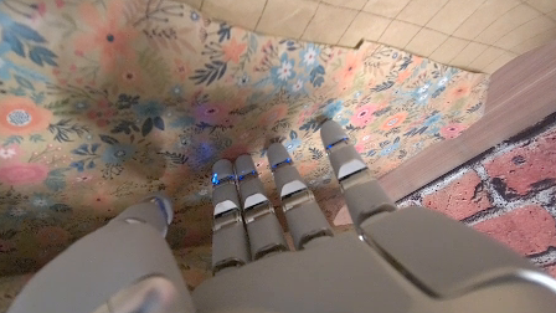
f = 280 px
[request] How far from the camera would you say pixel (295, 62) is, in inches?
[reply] 4.6 inches.
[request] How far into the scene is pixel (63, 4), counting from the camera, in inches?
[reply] 2.6 inches.
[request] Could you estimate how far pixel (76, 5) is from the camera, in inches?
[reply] 2.7 inches.
